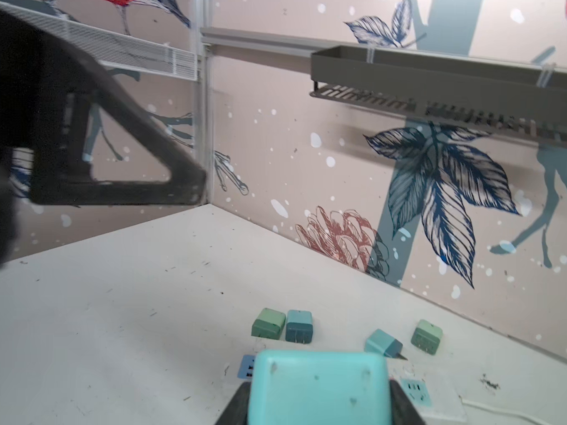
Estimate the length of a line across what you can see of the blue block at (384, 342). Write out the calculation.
Real size ~ 5.4 cm
Opposite edges: (367, 339), (402, 347)
Size in the image = sqrt((402 - 367)**2 + (347 - 339)**2) = 36 px
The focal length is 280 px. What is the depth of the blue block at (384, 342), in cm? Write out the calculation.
Distance = focal length * real size / size in the image = 280 * 5.4 / 36 = 42.0 cm
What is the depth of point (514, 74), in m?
0.426
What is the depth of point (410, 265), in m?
0.645
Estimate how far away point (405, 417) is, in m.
0.075
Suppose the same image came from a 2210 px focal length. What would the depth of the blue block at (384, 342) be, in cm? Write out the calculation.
Distance = focal length * real size / size in the image = 2210 * 5.4 / 36 = 331.5 cm
